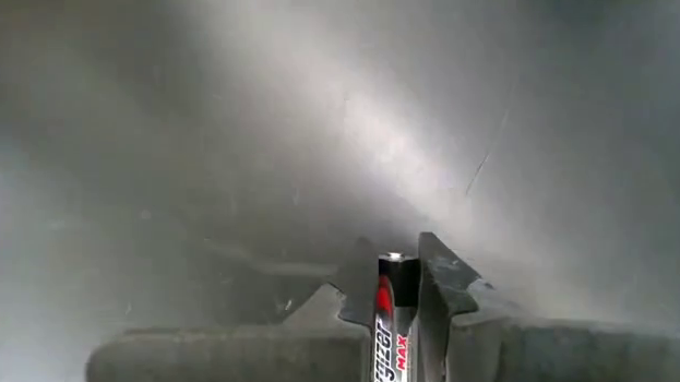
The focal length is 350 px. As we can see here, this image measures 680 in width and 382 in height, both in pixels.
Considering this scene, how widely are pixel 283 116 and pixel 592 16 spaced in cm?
12.7

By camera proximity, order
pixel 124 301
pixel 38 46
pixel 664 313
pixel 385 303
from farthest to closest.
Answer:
1. pixel 38 46
2. pixel 124 301
3. pixel 664 313
4. pixel 385 303

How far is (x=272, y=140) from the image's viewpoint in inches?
5.55

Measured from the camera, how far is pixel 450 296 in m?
0.068

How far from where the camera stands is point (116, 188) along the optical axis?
5.71 inches

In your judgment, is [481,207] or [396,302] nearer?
[396,302]

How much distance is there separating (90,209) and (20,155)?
0.140 ft

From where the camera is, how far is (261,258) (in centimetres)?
13.3

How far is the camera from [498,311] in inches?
2.45

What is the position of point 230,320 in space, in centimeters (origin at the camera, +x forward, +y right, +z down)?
(13.1, -4.0, 4.8)

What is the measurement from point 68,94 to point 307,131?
109 mm

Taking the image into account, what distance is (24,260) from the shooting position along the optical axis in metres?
0.144

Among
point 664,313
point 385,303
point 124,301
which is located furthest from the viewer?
point 124,301

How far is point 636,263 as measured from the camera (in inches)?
4.68

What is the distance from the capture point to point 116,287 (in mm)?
138

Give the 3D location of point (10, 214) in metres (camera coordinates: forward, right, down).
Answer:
(0.149, -0.137, 0.010)

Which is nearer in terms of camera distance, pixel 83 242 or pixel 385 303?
pixel 385 303

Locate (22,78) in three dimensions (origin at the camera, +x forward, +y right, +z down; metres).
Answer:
(0.160, -0.142, -0.050)

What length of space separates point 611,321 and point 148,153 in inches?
7.21

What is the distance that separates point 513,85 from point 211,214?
0.416 feet

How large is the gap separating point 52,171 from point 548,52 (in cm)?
20.7

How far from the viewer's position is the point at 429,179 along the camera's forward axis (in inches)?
5.18

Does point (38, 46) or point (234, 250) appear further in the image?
point (38, 46)
